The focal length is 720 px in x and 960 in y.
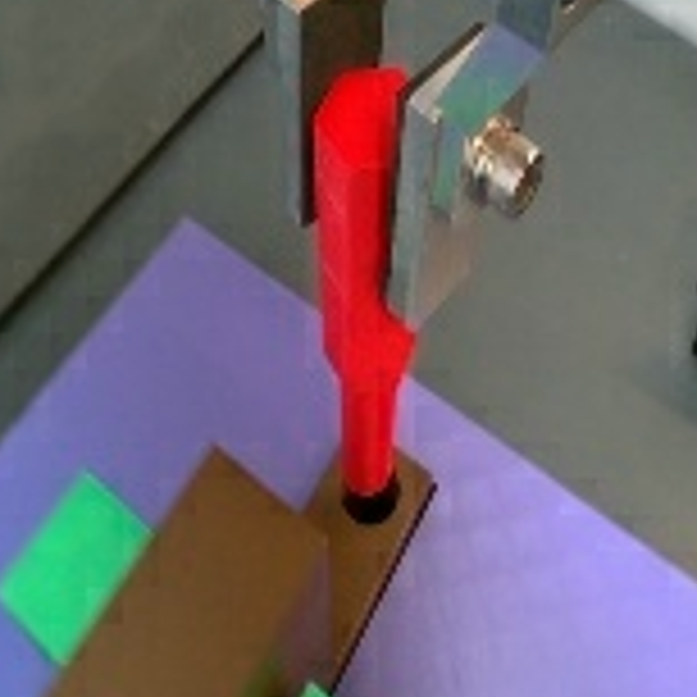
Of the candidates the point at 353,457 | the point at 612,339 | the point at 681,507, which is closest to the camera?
the point at 353,457

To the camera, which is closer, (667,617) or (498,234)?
(667,617)

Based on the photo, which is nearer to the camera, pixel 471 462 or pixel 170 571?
pixel 170 571

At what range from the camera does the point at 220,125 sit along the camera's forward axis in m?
0.400

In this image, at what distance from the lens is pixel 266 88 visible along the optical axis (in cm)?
41.4

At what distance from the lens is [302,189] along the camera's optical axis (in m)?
0.150

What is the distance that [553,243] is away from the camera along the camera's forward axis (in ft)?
1.190

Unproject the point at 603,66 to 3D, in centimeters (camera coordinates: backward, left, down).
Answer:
(-42.9, -15.1, -12.5)

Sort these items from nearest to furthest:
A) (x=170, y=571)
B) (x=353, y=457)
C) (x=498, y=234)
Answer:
(x=170, y=571), (x=353, y=457), (x=498, y=234)

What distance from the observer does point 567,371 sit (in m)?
0.327

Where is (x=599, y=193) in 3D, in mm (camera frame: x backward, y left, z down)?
(-380, -132, -61)

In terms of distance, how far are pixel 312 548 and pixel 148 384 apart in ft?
0.432

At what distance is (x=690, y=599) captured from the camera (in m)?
0.222

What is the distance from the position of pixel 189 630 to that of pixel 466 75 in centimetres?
8.9

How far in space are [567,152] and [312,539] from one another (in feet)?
0.989

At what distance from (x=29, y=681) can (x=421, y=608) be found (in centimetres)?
11.8

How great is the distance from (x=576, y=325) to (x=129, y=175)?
236mm

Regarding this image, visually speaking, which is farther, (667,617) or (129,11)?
(129,11)

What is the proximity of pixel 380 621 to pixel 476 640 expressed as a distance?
2.9cm

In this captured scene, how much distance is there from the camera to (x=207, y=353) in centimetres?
26.1

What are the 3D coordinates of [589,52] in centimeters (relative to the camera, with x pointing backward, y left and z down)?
(-43.4, -14.5, -13.3)

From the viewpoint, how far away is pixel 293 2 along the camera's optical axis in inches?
5.03

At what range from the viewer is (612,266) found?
356 mm
